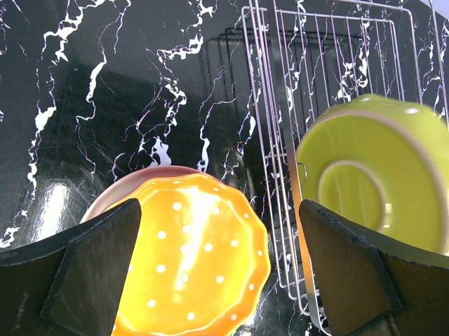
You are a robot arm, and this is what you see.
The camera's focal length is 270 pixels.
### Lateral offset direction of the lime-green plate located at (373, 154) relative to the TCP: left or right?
right

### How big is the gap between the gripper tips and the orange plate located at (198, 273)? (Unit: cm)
18.1

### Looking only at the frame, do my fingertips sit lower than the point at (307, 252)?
no

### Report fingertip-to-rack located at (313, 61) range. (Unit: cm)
35.0

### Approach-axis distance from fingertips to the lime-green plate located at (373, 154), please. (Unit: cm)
6.1

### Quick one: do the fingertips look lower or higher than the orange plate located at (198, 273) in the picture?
higher

